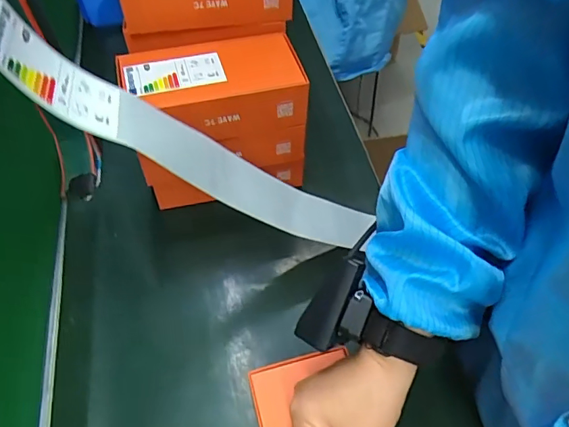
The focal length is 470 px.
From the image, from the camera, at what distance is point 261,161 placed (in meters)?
0.547

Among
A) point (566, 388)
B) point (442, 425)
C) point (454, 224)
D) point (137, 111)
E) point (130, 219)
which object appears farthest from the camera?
point (130, 219)

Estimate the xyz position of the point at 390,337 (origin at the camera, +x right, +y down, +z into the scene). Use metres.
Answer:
(0.072, 0.084, 0.319)

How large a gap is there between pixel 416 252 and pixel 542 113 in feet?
0.371

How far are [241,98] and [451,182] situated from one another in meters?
0.234

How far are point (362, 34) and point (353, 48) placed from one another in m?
0.037

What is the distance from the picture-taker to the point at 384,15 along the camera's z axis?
1.094 metres

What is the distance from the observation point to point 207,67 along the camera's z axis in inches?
19.18

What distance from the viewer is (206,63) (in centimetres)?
49.2

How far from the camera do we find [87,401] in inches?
17.56

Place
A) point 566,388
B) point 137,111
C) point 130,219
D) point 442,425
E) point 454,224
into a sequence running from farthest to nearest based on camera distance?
point 130,219, point 442,425, point 137,111, point 454,224, point 566,388

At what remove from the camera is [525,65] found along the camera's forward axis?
10.21 inches

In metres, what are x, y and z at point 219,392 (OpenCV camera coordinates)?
(-0.062, 0.170, 0.451)

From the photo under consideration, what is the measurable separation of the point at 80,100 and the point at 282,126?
0.228m

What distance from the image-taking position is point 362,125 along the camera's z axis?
1.793 metres

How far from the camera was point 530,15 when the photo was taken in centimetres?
23.5

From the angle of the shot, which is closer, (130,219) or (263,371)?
(263,371)

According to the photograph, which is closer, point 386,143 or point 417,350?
point 417,350

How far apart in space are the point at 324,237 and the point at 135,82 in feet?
0.821

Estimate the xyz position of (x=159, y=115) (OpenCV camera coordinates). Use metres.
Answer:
(-0.103, -0.081, 0.390)

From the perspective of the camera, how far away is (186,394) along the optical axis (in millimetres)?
449

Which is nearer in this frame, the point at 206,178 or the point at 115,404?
the point at 206,178

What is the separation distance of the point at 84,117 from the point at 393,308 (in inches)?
9.80
